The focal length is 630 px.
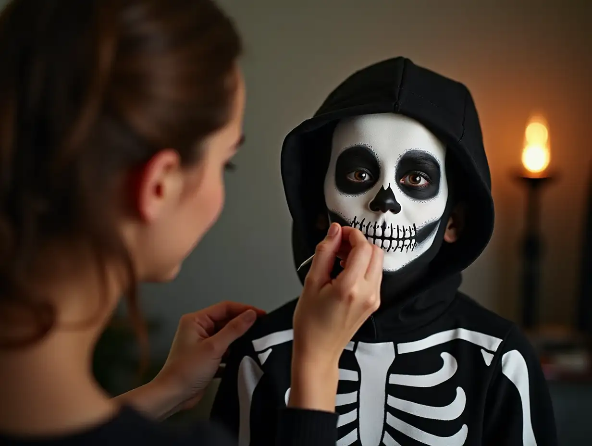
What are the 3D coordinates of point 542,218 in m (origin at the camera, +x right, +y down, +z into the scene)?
(0.84, -0.01, 2.16)

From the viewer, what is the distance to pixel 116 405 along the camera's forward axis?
26.0 inches

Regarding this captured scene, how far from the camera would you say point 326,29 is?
7.04ft

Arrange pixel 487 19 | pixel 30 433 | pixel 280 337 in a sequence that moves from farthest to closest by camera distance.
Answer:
pixel 487 19, pixel 280 337, pixel 30 433

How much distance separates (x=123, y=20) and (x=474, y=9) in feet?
5.99

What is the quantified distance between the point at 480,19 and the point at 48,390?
194 centimetres

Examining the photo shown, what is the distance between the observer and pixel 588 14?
82.0 inches

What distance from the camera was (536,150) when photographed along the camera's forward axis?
79.1 inches

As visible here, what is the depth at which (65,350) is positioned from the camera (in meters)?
0.54

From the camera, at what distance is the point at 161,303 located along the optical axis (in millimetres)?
2330

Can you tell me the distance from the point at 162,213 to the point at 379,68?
0.54 metres

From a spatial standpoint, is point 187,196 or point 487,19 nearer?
point 187,196

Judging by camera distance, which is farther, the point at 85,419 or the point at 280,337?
the point at 280,337

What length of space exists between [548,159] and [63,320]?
5.98 feet

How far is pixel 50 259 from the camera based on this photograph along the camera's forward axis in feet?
1.69

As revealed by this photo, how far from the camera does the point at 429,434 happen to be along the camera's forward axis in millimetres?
915

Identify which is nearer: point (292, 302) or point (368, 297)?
point (368, 297)

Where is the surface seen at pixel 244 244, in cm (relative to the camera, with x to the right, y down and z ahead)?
(-18, 8, 228)

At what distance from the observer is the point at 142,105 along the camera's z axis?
512 millimetres

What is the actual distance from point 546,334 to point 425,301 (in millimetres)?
1282

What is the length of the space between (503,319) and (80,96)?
718 mm

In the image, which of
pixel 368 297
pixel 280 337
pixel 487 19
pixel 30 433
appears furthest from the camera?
pixel 487 19

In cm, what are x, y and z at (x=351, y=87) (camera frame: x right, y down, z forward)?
(9, -21, 99)
